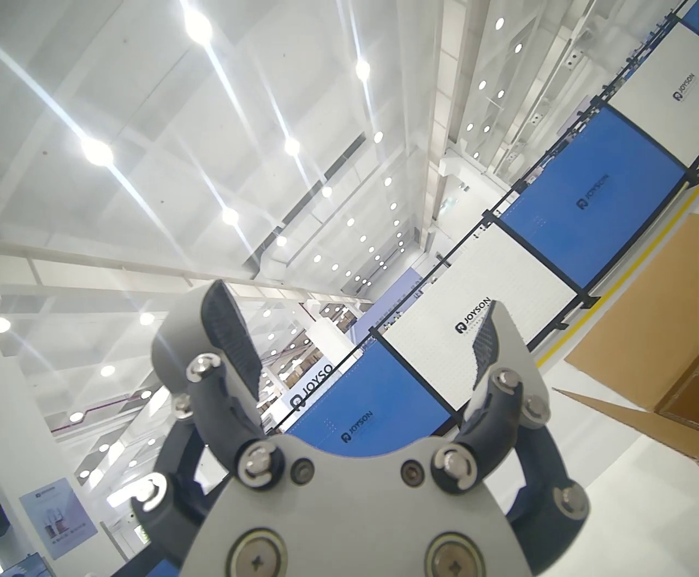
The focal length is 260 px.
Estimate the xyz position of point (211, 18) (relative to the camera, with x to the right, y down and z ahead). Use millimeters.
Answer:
(-2778, -5170, 4548)

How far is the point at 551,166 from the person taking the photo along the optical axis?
2.21m

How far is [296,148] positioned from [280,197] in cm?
178.2

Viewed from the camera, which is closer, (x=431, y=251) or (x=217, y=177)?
(x=217, y=177)

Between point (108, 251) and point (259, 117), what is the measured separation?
5.21 meters

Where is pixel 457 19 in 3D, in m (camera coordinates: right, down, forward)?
(2.757, -7.380, 6.598)

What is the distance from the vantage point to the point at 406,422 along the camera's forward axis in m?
2.39

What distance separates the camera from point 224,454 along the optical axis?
0.511 ft

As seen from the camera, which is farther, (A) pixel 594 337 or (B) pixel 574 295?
(B) pixel 574 295

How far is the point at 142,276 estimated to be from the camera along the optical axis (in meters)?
6.87

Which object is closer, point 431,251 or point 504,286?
point 504,286

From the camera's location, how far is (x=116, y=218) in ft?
19.80

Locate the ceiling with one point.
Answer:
[341,283]

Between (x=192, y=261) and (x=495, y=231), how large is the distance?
355.19 inches

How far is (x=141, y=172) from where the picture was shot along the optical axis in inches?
226.17

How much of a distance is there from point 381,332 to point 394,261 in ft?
41.69

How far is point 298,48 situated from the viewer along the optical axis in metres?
5.97

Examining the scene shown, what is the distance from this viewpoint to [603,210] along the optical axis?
2.10 m
